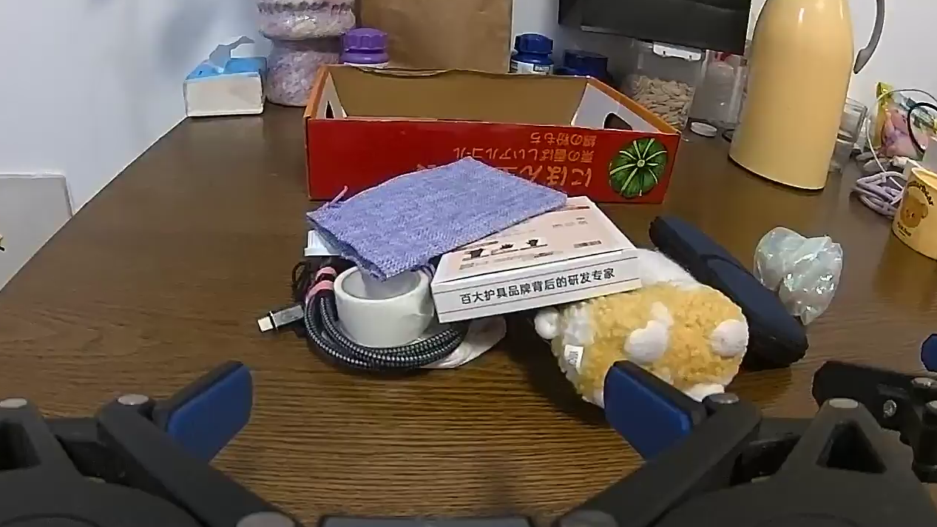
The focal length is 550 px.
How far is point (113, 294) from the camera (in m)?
0.316
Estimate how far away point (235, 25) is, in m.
0.761
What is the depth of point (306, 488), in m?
0.208
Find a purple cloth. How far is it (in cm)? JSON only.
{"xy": [433, 221], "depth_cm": 32.8}
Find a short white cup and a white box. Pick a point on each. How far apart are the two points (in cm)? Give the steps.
Short white cup: pixel (381, 310), depth ≈ 26.6 cm
White box: pixel (537, 266), depth ≈ 24.7 cm
Gap in the image plane ≈ 7.5 cm
Depth gap = 26.6 − 24.7 = 1.9 cm
Distance = √(gap in the image plane² + depth gap²) = √(7.5² + 1.9²) = 7.7 cm
